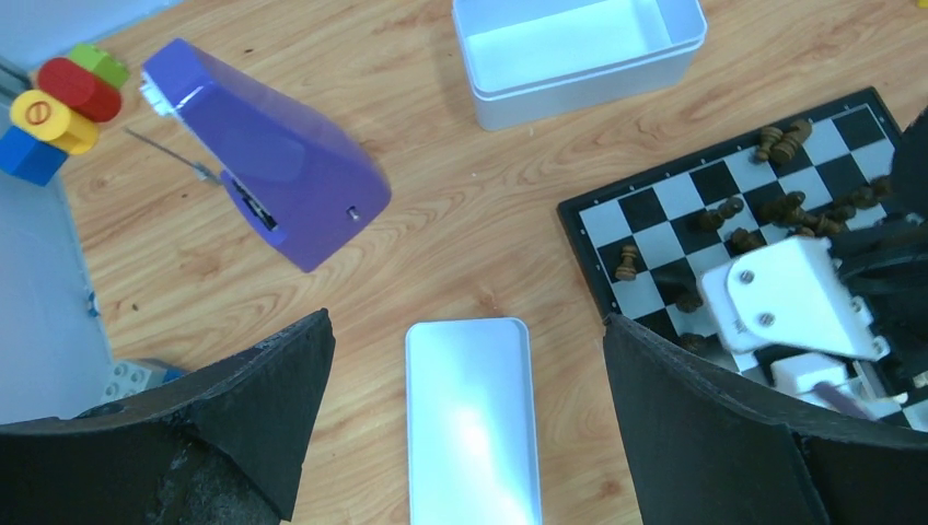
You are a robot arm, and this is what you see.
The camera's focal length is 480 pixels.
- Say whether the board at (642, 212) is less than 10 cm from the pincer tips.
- No.
